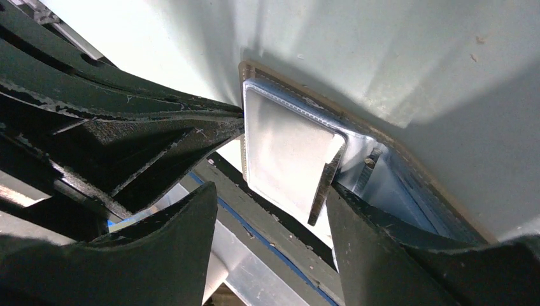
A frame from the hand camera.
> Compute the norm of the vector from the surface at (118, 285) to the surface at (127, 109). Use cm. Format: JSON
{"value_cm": 7.4}
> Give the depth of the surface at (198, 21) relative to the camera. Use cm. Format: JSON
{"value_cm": 14.3}
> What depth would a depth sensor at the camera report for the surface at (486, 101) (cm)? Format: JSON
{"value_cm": 7.9}
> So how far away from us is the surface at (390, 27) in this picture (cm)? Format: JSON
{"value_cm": 8.4}
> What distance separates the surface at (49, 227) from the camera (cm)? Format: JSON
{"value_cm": 10.8}
